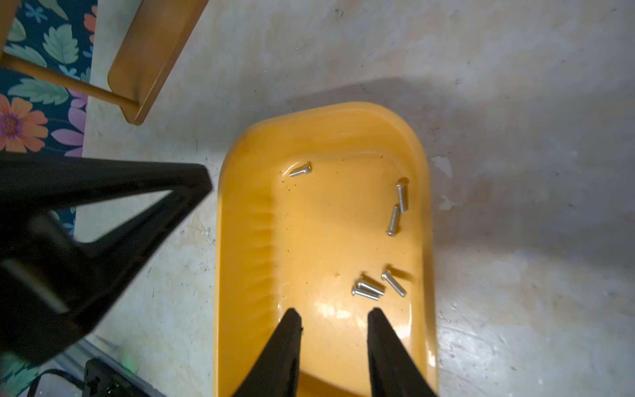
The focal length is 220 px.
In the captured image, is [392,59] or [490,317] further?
[392,59]

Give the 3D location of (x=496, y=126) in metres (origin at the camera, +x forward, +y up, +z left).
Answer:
(0.162, 0.047, -0.128)

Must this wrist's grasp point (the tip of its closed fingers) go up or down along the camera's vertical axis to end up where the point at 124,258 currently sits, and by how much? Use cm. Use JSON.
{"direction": "up", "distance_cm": 2.5}

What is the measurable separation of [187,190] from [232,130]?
0.602ft

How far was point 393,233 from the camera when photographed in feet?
0.60

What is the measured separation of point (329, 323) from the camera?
204mm

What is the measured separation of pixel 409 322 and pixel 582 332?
10.2cm

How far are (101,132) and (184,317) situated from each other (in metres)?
0.36

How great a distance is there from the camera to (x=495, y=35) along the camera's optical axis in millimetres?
166

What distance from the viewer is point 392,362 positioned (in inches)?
2.57

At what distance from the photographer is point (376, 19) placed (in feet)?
0.67

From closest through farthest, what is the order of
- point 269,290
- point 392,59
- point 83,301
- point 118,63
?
point 83,301 < point 392,59 < point 269,290 < point 118,63

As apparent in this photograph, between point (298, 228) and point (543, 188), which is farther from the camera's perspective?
point (298, 228)

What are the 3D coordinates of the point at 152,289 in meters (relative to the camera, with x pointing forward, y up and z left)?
(0.319, -0.125, 0.243)

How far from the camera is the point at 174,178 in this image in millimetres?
98

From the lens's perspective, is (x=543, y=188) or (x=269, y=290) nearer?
(x=543, y=188)

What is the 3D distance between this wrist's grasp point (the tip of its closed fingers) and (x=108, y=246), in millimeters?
100

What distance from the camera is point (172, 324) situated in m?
0.30

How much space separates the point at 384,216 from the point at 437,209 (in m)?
0.04

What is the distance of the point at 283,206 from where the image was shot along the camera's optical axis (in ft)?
0.76

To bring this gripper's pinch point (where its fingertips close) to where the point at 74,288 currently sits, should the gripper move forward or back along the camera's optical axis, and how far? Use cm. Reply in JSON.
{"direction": "back", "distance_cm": 1.9}

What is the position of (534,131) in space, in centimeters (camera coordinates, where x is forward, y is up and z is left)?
(15.3, 4.1, -14.8)

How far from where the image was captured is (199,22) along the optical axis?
30.6 centimetres

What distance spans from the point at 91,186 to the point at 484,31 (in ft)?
0.82

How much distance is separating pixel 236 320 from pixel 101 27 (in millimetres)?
584

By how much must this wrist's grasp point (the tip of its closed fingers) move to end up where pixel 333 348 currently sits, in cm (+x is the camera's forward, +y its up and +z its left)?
(10.7, -7.9, -1.0)

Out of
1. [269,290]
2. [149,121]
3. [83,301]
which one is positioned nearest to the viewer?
[83,301]
